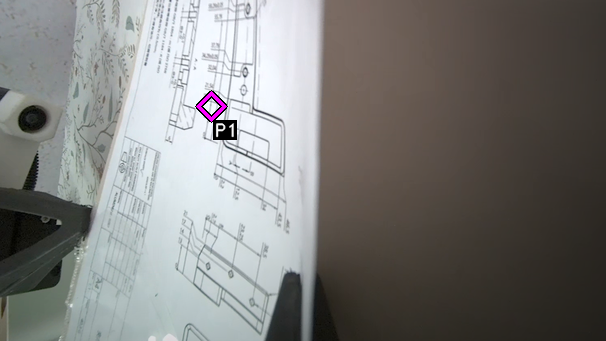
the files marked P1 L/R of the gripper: Left
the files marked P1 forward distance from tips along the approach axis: 63 mm
